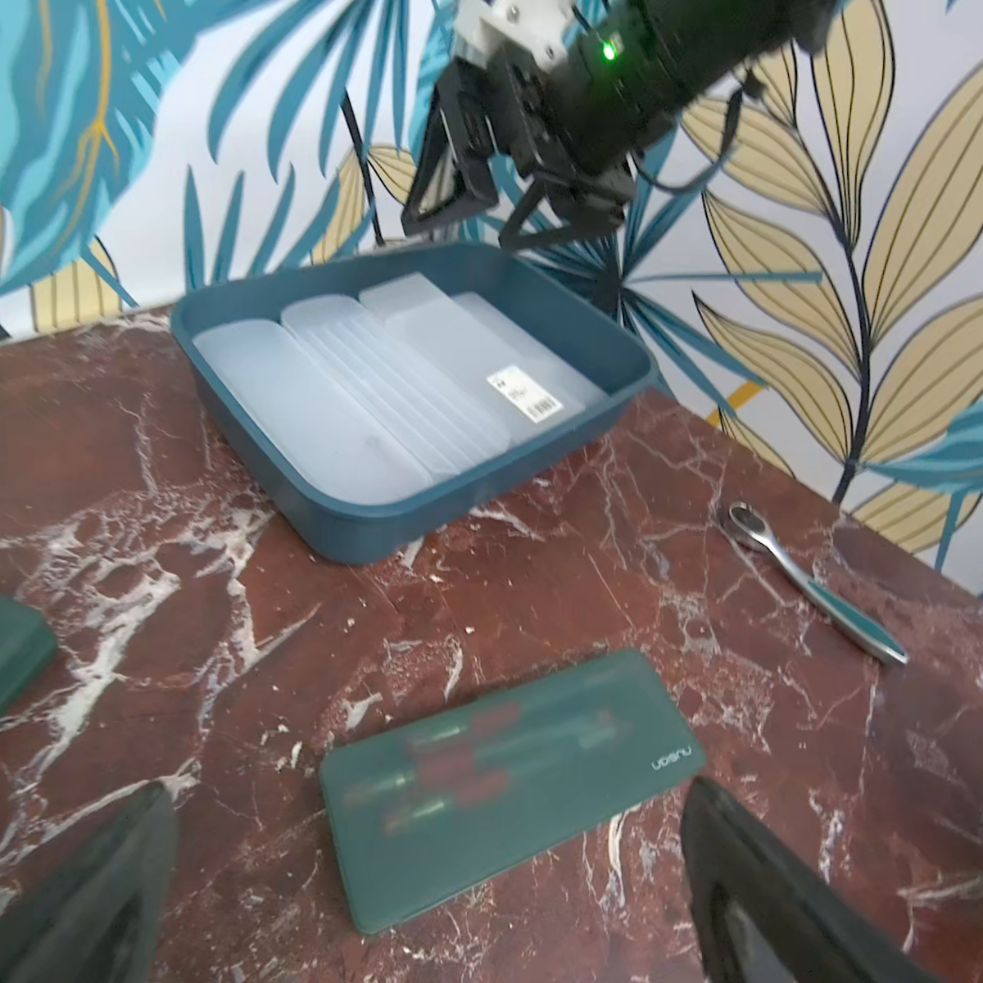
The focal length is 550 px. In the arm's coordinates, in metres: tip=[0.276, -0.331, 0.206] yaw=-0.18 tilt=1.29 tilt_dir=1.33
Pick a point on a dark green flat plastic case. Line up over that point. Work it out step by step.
Dark green flat plastic case: pixel (509, 783)
Going straight down, the gripper lands at: (327, 978)
Offset right in the picture ≈ 0.078 m
Offset up in the picture ≈ 0.069 m
Picture right, in the arm's axes = (cos(yaw), sin(yaw)) = (cos(-0.18), sin(-0.18)) = (0.984, -0.179)
Picture up, in the arm's axes = (-sin(yaw), cos(yaw)) = (0.179, 0.984)
Move = offset right × picture right + offset up × picture up = 0.078 × (0.984, -0.179) + 0.069 × (0.179, 0.984) = (0.089, 0.054) m
Goal = tip + move = (0.276, -0.331) + (0.089, 0.054) = (0.365, -0.277) m
Distance to move = √(0.089² + 0.054²) = 0.104 m
Lined up to begin with (within 0.02 m)? 0.104 ≥ 0.02, so no
